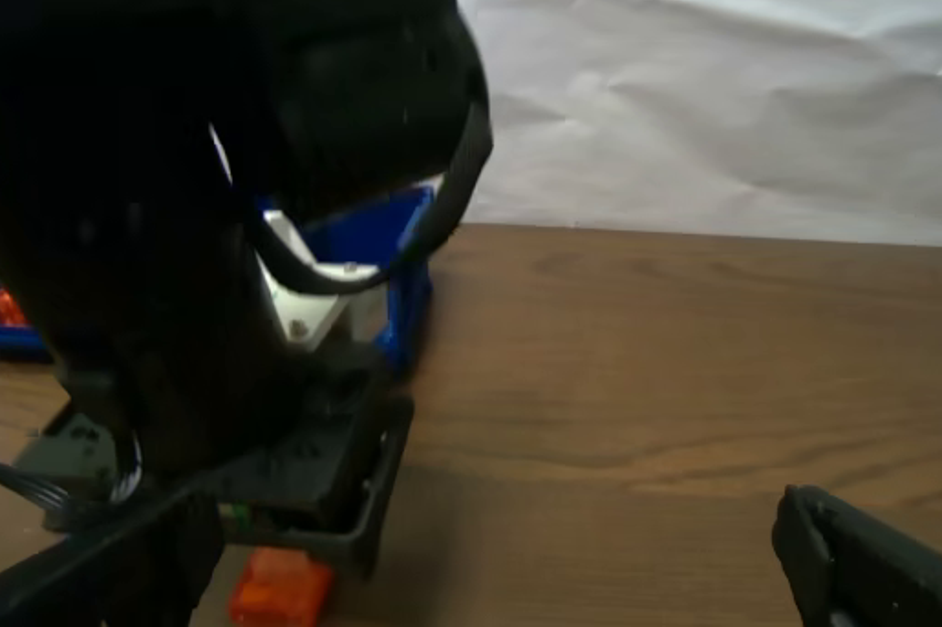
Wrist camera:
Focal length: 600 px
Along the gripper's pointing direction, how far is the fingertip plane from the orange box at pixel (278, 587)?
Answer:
Roughly 3.4 inches.
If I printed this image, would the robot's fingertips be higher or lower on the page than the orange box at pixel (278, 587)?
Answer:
Higher.
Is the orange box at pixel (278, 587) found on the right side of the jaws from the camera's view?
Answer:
no
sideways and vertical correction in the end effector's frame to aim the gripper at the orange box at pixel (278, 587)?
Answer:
Left by 3.8 inches; down by 5.8 inches.
